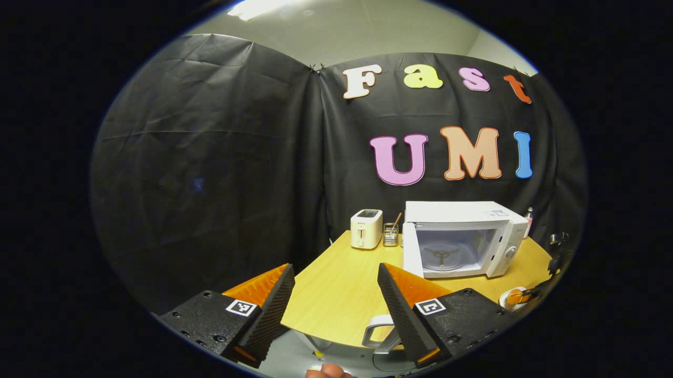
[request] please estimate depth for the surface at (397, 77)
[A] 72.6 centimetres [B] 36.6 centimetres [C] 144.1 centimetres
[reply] [A] 72.6 centimetres
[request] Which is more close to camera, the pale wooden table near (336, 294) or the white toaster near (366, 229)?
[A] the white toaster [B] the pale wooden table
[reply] [B] the pale wooden table
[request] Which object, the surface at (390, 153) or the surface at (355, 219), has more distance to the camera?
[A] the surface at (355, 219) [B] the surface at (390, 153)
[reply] [B] the surface at (390, 153)
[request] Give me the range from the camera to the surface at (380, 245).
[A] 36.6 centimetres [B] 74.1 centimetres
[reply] [B] 74.1 centimetres
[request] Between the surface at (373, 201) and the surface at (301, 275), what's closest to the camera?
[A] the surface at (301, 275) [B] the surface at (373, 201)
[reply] [A] the surface at (301, 275)
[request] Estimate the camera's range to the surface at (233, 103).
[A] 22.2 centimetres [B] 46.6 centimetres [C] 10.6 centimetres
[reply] [B] 46.6 centimetres
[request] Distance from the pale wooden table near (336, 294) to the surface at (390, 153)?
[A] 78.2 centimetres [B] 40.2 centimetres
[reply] [A] 78.2 centimetres
